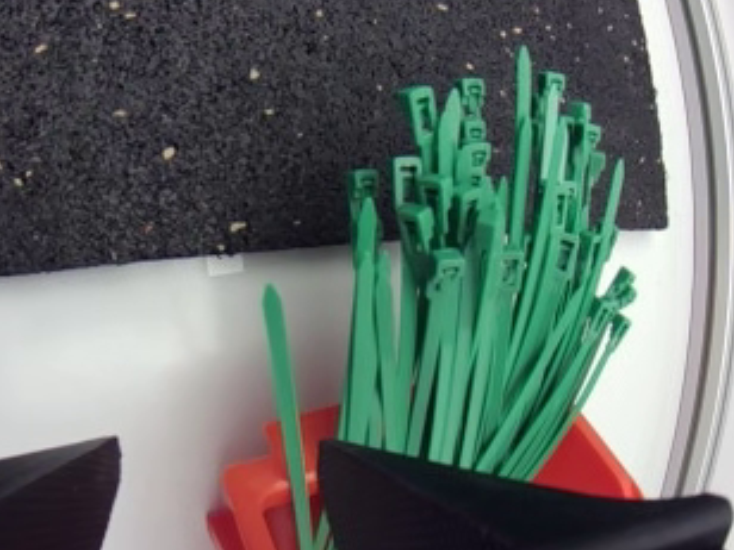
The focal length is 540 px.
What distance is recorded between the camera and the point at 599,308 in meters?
0.183

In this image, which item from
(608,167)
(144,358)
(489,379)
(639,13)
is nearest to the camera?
(489,379)

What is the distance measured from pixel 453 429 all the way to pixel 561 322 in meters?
0.050

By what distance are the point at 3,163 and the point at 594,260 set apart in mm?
208

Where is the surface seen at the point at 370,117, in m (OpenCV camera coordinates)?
(0.004, -0.066, 0.225)

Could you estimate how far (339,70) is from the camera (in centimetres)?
21.6

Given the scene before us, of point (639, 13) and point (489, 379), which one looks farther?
point (639, 13)

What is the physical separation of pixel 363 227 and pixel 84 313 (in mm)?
117

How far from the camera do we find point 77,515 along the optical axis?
0.270 feet

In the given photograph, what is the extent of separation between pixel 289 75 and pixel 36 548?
188 millimetres

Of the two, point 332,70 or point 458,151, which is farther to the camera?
point 332,70

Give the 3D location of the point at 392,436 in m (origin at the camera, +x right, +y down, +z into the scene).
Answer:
(0.009, 0.050, 0.164)

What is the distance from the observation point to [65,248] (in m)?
0.169

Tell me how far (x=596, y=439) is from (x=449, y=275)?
4.35 inches

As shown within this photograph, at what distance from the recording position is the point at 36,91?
0.159 metres

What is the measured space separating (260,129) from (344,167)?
0.125 ft

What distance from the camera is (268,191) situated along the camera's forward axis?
20.5 centimetres

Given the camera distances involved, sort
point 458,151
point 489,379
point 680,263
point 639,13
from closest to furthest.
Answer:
point 458,151 → point 489,379 → point 639,13 → point 680,263

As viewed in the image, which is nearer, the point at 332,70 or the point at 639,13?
the point at 332,70

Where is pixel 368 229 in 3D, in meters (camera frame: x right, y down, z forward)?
(0.000, -0.011, 0.137)

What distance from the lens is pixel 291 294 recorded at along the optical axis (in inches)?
8.83

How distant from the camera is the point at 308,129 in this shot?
0.211 meters

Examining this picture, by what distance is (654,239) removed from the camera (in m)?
0.364
